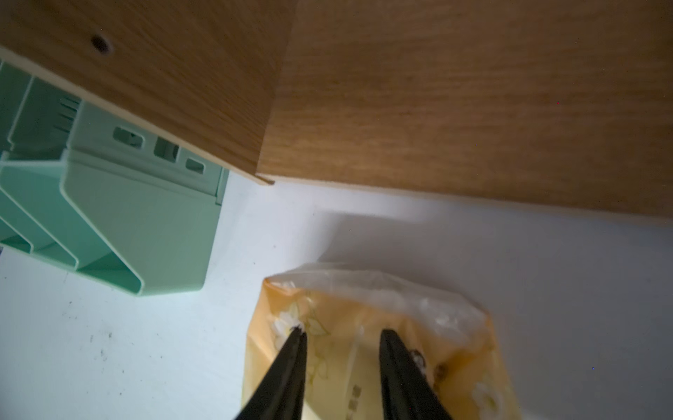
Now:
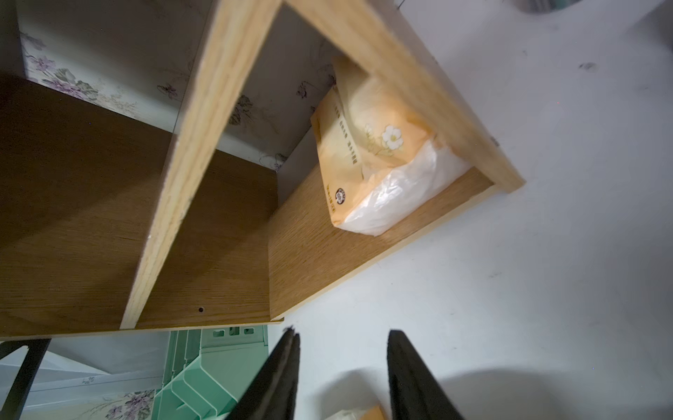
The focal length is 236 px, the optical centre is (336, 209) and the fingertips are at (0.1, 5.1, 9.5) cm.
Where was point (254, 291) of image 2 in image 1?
[245, 99]
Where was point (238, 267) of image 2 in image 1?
[232, 21]
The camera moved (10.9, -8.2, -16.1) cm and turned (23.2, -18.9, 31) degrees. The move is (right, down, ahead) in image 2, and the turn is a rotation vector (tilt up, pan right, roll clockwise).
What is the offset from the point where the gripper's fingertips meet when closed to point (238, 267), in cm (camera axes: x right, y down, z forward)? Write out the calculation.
Same point in image 1: (232, 21)
Lens distortion: small, but non-square pixels can throw off triangulation
Estimated depth ≈ 31.6 cm
Right of the camera ≈ -13.1 cm
Down from the camera ≈ 7.2 cm
From the fingertips = (right, down, depth) - fingertips = (-13.1, 7.2, 31.6) - (0.1, 5.1, 9.5) = (-13.2, 2.1, 22.1) cm
Between the fingers? no
